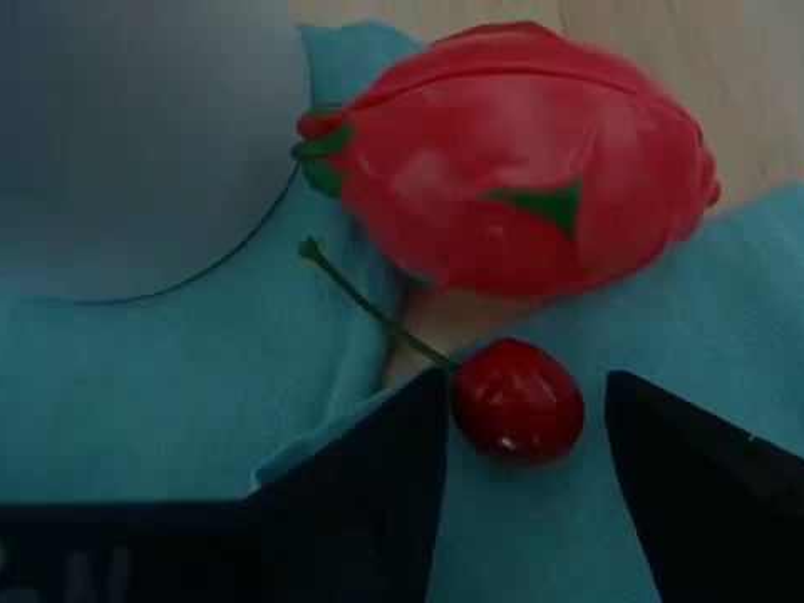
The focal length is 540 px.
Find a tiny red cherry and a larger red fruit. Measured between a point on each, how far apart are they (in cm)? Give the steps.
Tiny red cherry: pixel (518, 399), depth ≈ 9.4 cm
Larger red fruit: pixel (518, 159), depth ≈ 8.0 cm
Gap in the image plane ≈ 3.8 cm
Depth gap = 9.4 - 8.0 = 1.4 cm
Distance = √(gap in the image plane² + depth gap²) = √(3.8² + 1.4²) = 4.0 cm
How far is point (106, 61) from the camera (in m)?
0.074
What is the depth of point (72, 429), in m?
0.115
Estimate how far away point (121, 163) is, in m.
0.085
